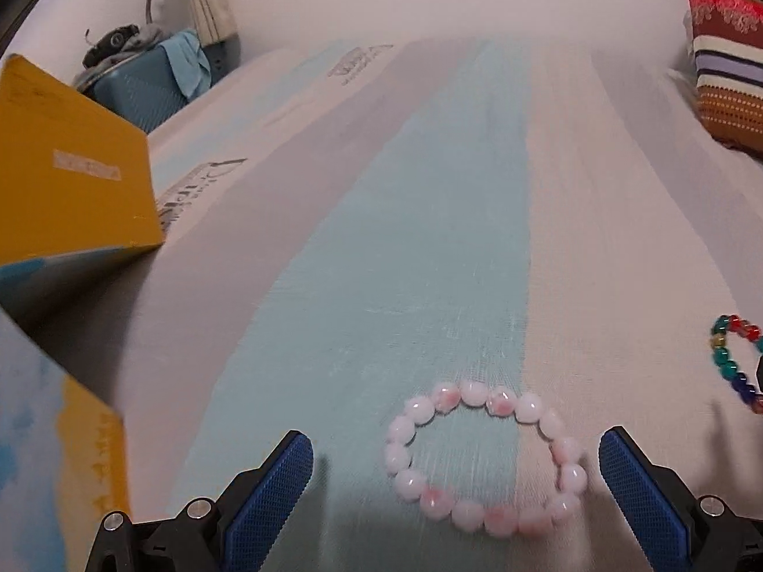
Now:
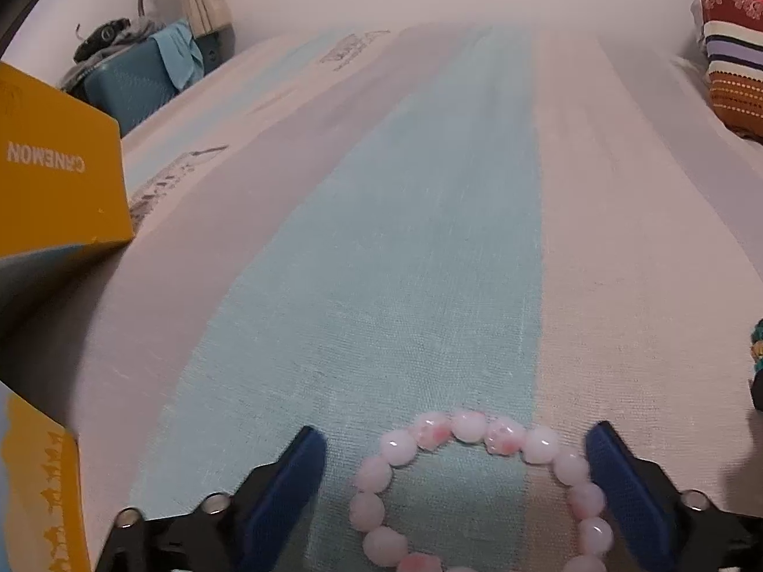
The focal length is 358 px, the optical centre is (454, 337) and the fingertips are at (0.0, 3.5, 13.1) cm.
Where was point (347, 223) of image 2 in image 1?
[367, 234]
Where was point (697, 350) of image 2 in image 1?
[660, 340]
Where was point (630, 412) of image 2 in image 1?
[601, 387]
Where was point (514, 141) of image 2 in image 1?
[510, 159]
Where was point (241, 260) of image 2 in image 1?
[275, 265]
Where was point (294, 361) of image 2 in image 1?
[329, 346]
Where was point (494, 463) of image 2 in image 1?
[493, 422]
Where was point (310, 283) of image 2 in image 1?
[339, 284]
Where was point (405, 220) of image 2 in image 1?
[415, 232]
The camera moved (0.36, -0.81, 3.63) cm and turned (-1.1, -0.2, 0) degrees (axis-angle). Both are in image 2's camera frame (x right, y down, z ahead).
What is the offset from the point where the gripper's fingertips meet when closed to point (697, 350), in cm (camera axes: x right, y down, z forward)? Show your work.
In image 1: (660, 340)
Lens distortion: too large to triangulate
Estimated depth ≈ 13.1 cm
Right of the camera ≈ 10.7 cm
Down from the camera ≈ 0.6 cm
Offset = (right, down, depth) - fingertips = (10.7, 0.6, 13.1) - (0.0, 3.5, 13.1) = (10.7, -2.9, 0.0) cm
If I closed now, would that point be between the fingertips? no
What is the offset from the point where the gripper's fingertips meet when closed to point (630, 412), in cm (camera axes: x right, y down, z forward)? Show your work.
In image 1: (601, 387)
Lens distortion: too large to triangulate
Estimated depth ≈ 11.6 cm
Right of the camera ≈ 6.3 cm
Down from the camera ≈ 2.7 cm
Offset = (right, down, depth) - fingertips = (6.3, 2.7, 11.6) - (0.0, 3.5, 13.1) = (6.3, -0.8, -1.5) cm
If I closed now, would that point be between the fingertips? no
